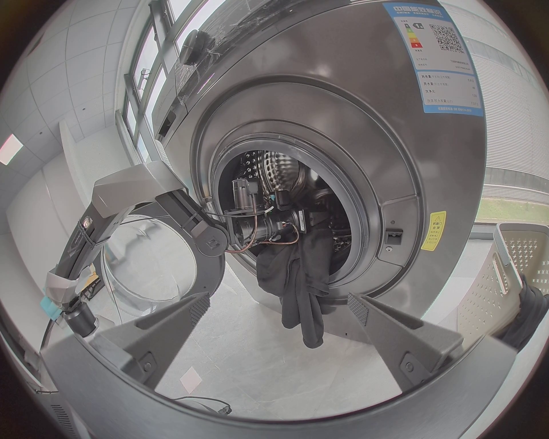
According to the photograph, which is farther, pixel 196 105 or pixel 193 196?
pixel 193 196

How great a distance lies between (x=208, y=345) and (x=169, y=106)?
2.785 feet

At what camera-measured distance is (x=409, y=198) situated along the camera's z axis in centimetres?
12.1

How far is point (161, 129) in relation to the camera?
276 millimetres

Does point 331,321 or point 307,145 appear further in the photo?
point 331,321

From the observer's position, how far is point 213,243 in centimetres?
22.4

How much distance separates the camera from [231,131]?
203mm

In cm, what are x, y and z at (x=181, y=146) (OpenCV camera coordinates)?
(-20.7, -16.3, 27.9)

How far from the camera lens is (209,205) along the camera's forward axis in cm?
36.4

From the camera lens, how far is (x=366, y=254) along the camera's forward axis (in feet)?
0.634

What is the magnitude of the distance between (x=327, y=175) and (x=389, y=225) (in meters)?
0.098

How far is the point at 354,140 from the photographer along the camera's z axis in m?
0.126

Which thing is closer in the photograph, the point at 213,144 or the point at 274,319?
the point at 213,144

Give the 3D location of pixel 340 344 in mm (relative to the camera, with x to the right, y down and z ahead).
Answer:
(227, 425, 387)

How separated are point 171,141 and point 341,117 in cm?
36.7

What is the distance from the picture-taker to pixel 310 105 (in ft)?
0.415

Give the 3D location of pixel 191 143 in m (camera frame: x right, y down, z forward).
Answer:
(-0.166, -0.153, 0.257)

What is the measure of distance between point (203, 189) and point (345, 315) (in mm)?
467

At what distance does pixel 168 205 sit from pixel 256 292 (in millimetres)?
485

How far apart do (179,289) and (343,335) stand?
1.769ft

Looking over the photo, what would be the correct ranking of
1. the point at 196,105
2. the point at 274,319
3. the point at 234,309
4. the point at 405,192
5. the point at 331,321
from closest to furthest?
the point at 405,192 → the point at 196,105 → the point at 331,321 → the point at 274,319 → the point at 234,309

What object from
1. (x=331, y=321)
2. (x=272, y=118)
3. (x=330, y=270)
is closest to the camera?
(x=272, y=118)

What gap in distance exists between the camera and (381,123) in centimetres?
10.0
